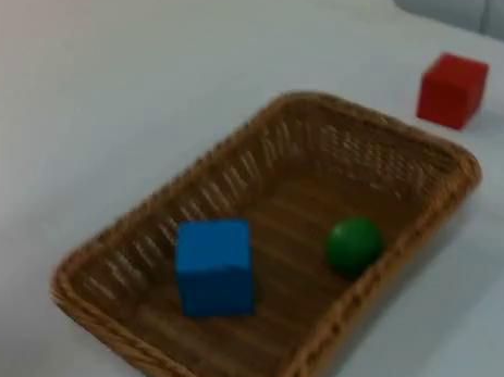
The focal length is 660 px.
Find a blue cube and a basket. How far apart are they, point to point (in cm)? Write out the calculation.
Blue cube: at (213, 266), depth ≈ 44.0 cm
Basket: at (385, 128), depth ≈ 54.4 cm
Difference across the image ≈ 17.5 cm
Depth difference = 54.4 − 44.0 = 10.4 cm
Distance = √(difference across the image² + depth difference²) = √(17.5² + 10.4²) = 20.4 cm
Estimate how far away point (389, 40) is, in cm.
76.6
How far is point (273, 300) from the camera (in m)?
0.489
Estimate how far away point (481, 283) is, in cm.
51.2
